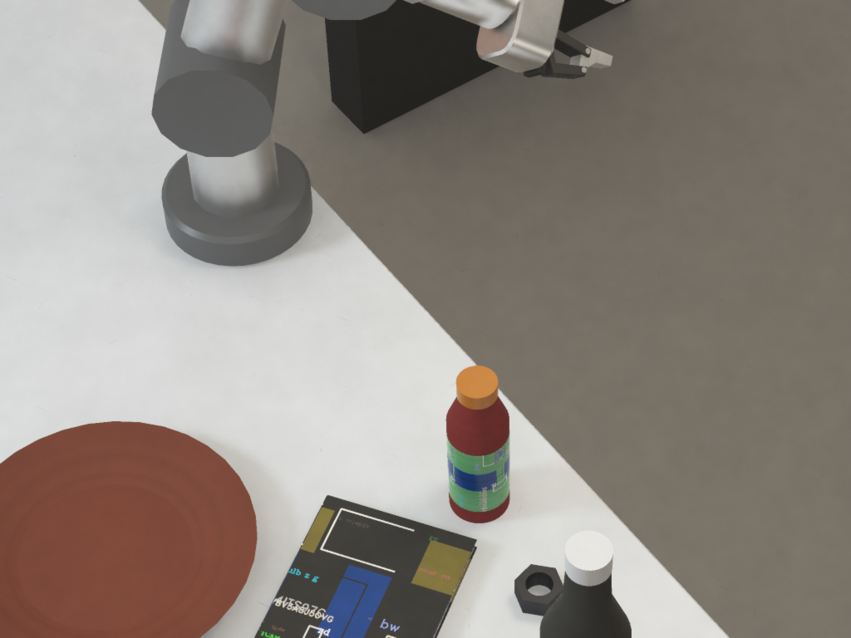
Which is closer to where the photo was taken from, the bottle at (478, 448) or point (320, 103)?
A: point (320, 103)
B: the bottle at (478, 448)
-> B
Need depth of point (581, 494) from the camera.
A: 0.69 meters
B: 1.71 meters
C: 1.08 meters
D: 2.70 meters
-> B
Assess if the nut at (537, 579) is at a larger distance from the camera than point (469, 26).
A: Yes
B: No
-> B
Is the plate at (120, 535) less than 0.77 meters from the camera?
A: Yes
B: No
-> B
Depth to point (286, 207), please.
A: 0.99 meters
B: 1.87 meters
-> B
